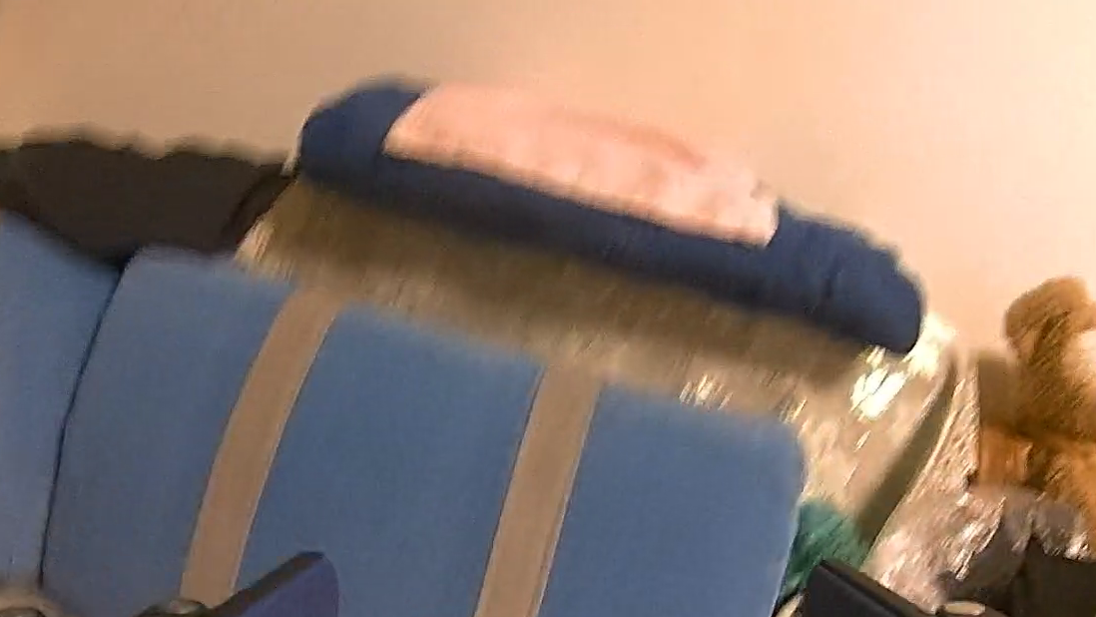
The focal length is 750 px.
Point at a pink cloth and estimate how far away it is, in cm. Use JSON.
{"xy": [580, 149], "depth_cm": 60.2}
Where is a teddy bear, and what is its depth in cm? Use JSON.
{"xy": [1069, 389], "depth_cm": 64.4}
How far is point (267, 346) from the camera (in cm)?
52.0
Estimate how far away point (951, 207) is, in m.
0.760
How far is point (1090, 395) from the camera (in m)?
0.630
